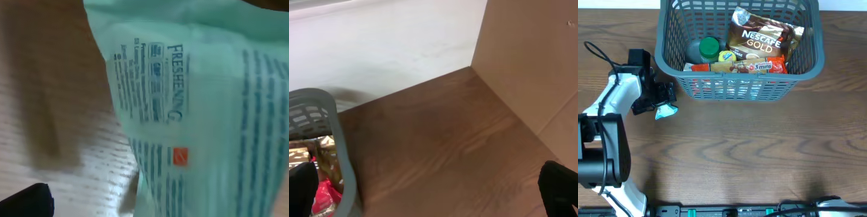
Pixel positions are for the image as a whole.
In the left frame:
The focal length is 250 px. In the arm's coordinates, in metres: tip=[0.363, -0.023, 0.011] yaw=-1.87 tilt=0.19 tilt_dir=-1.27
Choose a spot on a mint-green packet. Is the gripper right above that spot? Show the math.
Mint-green packet: at (233, 125)
Where the gripper would land: (170, 198)
Gap right in the picture ≈ 0.013 m
Gap up in the picture ≈ 0.039 m
Picture right, in the arm's axes = (cos(yaw), sin(yaw)) = (cos(-1.87), sin(-1.87)) = (-0.295, -0.956)
Picture up, in the arm's axes = (-sin(yaw), cos(yaw)) = (0.956, -0.295)
Move = gap right * picture right + gap up * picture up = 0.013 * (-0.295, -0.956) + 0.039 * (0.956, -0.295) = (0.033, -0.024) m
New position = tip + move = (0.363, -0.023) + (0.033, -0.024) = (0.396, -0.047) m
Distance to move = sqrt(0.033^2 + (-0.024)^2) = 0.041 m
Lined up (within 0.02 m)? 0.041 >= 0.02, so no
